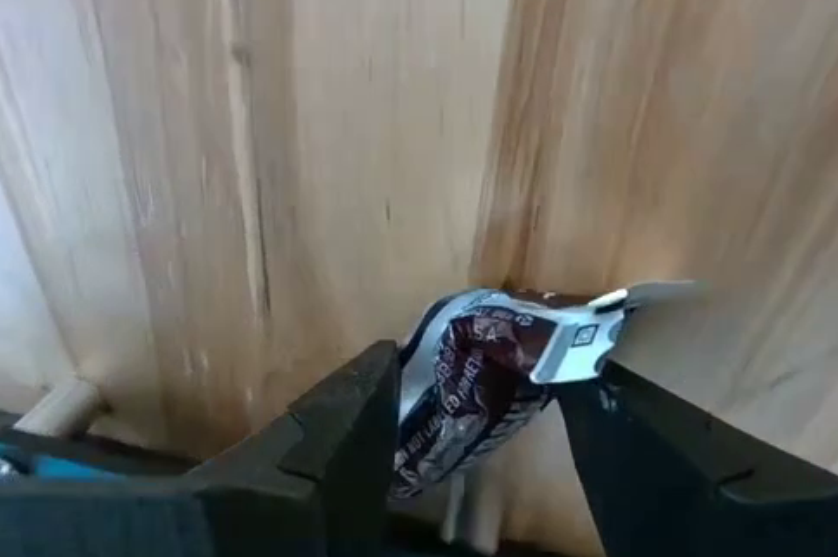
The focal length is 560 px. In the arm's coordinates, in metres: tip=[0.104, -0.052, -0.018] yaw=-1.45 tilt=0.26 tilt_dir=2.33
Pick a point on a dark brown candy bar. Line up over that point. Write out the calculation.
Dark brown candy bar: pixel (471, 381)
Spot straight below the gripper: (492, 370)
Gap right in the image ≈ -0.002 m
Gap up in the image ≈ 0.009 m
Image right, in the arm's axes = (cos(yaw), sin(yaw)) = (cos(-1.45), sin(-1.45)) = (0.121, -0.993)
Image up, in the arm's axes = (-sin(yaw), cos(yaw)) = (0.993, 0.121)
Move = gap right × image right + gap up × image up = -0.002 × (0.121, -0.993) + 0.009 × (0.993, 0.121) = (0.009, 0.003) m
Goal = tip + move = (0.104, -0.052) + (0.009, 0.003) = (0.113, -0.049) m
Distance to move = √(0.009² + 0.003²) = 0.009 m
Lined up to begin with (within 0.02 m)? 0.009 < 0.02, so yes
